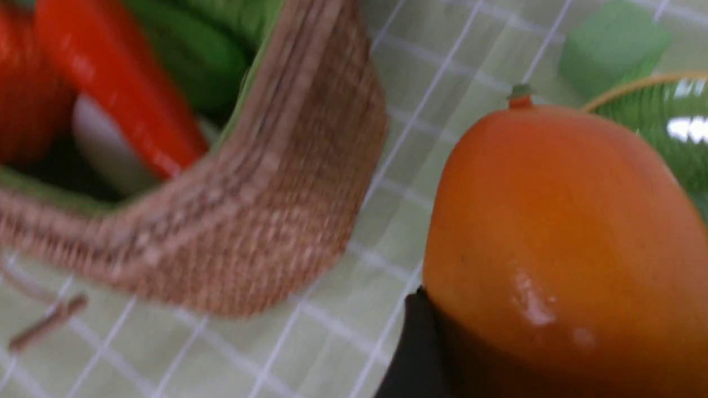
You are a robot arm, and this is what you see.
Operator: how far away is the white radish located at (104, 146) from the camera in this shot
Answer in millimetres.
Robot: roughly 266 mm
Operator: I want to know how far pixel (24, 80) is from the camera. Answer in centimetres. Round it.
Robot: roughly 26 cm
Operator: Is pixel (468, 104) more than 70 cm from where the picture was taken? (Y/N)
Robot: N
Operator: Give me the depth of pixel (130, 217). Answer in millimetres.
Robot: roughly 178 mm
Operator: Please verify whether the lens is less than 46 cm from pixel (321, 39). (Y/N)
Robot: Y
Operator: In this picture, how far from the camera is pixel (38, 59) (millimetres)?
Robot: roughly 261 mm
